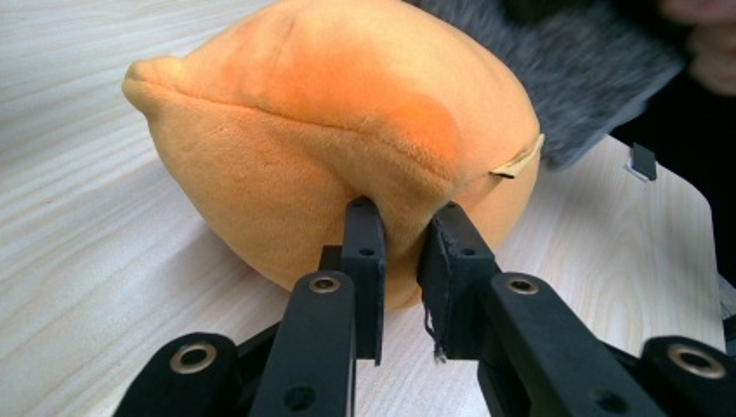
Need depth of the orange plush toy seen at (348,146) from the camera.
Looks like 9.1 centimeters.
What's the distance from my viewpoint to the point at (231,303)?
Estimated at 15.0 centimeters.
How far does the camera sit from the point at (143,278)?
I'd estimate 14.6 centimeters.
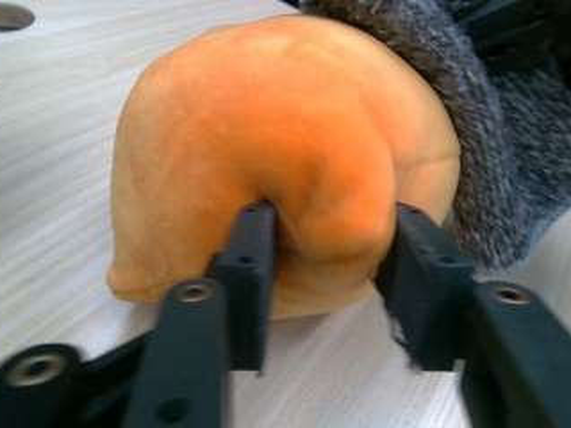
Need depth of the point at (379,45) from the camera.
Looks like 12.0 centimeters.
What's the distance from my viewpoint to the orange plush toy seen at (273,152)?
Estimated at 9.1 centimeters.
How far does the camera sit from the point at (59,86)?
I'd estimate 24.6 centimeters.
